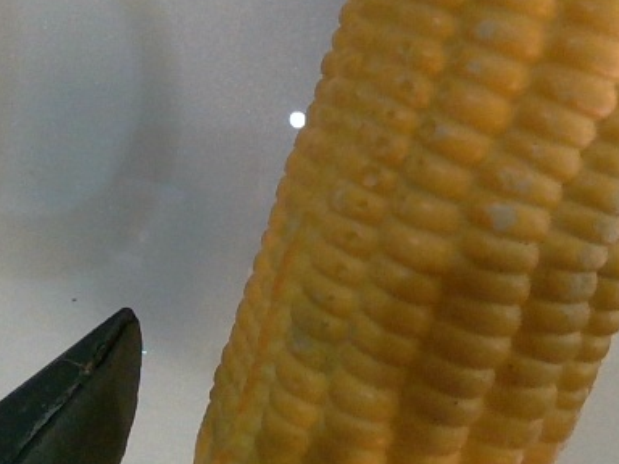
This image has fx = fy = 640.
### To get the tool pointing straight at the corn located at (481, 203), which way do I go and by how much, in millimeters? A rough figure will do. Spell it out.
Five millimetres right, thirty-six millimetres up.

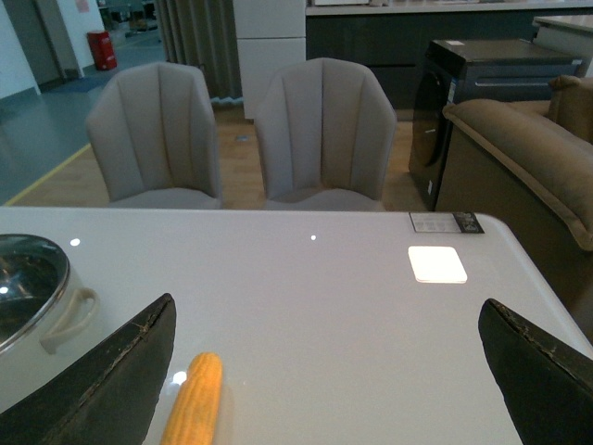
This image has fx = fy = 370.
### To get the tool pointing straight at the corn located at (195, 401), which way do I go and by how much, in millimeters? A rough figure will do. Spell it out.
One hundred twelve millimetres left, two hundred seventy-four millimetres down.

